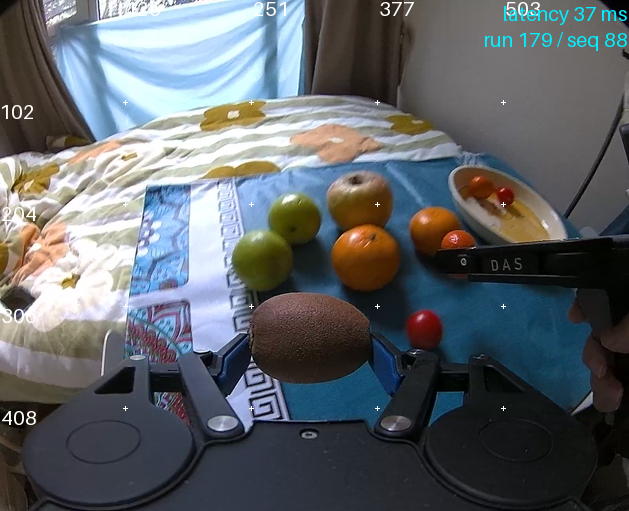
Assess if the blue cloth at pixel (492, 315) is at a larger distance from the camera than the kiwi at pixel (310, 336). yep
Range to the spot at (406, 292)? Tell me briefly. About 27.5 cm from the camera.
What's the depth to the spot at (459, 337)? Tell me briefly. 24.1 cm.
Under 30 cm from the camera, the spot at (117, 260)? nope
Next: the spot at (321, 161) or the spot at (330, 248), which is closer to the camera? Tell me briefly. Should be the spot at (330, 248).
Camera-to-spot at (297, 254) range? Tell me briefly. Maybe 30.3 cm.
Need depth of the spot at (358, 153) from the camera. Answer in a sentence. I'd say 86.6 cm.
